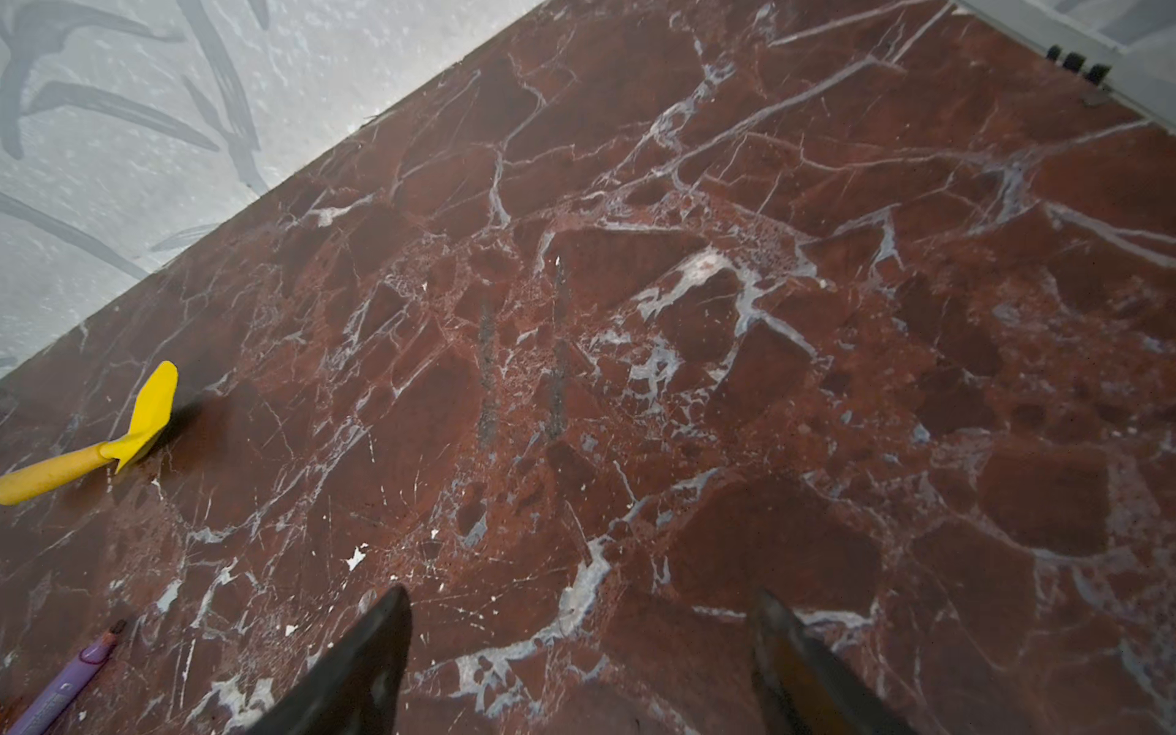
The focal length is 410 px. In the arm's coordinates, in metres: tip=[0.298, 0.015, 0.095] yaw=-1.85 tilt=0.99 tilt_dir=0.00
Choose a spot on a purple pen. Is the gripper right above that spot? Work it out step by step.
Purple pen: at (83, 667)
Where the gripper would land: (652, 601)
Error right in the picture: about -0.363 m
Error up in the picture: about -0.034 m
Picture right, in the arm's axes = (cos(yaw), sin(yaw)) = (cos(-1.85), sin(-1.85)) = (-0.276, -0.961)
Picture up, in the arm's axes = (-sin(yaw), cos(yaw)) = (0.961, -0.276)
Move = error right * picture right + error up * picture up = -0.363 * (-0.276, -0.961) + (-0.034) * (0.961, -0.276) = (0.068, 0.358) m
Target = tip + move = (0.298, 0.015) + (0.068, 0.358) = (0.366, 0.373) m
Distance to move = sqrt(0.068^2 + 0.358^2) = 0.364 m
Lined up (within 0.02 m)? 0.364 >= 0.02, so no
